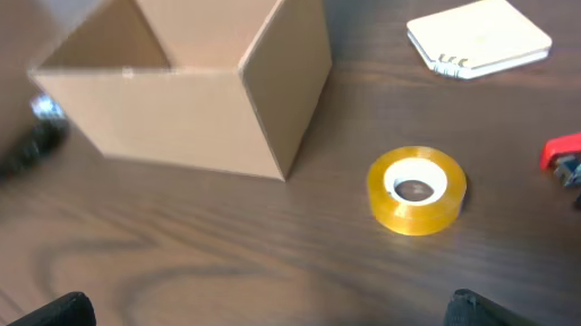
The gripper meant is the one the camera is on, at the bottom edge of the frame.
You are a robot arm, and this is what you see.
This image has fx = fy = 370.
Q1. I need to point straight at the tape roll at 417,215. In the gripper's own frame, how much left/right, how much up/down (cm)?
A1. 8.7 centimeters to the right, 3.1 centimeters down

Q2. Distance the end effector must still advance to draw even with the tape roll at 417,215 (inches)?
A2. 4.4 inches

